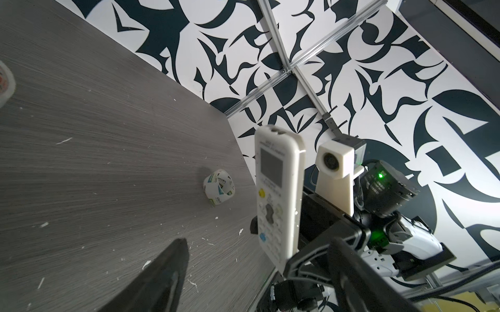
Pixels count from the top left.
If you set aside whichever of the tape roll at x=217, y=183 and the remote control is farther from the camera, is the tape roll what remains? No
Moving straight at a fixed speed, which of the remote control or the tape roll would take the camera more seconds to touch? The tape roll
